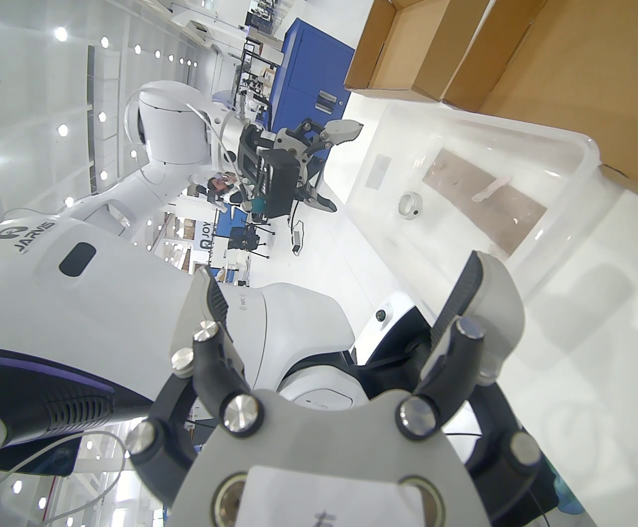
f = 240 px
Q: How far away from the viewer does point (351,19) sit in inches?
A: 95.7
Q: What distance is there between point (206,375) and point (450,337) in inches?
A: 3.0
Q: Which is nearer in depth, point (206,375) or point (174,23)?
A: point (206,375)
Q: am i right that point (450,337) is further from camera than point (432,152)
A: no
Q: From the camera's point of view, is point (576,425) more than 4 inches away?
A: yes
Q: I'd like the distance from the camera to point (185,237). [inches]
A: 180.8
